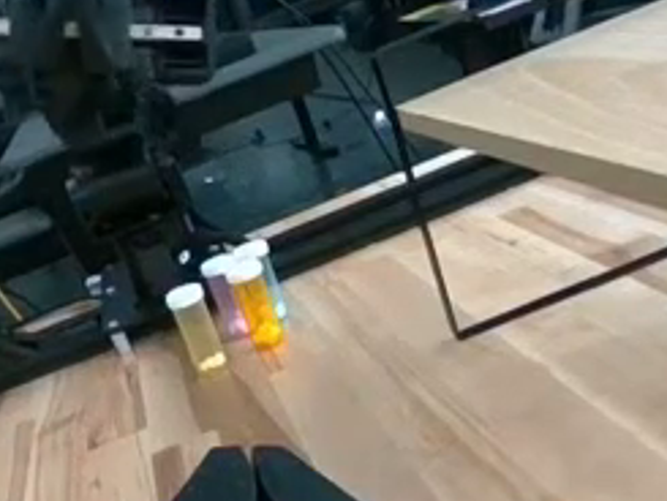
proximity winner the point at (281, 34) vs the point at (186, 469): point at (186, 469)
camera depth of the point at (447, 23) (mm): 2710
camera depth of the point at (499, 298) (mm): 599
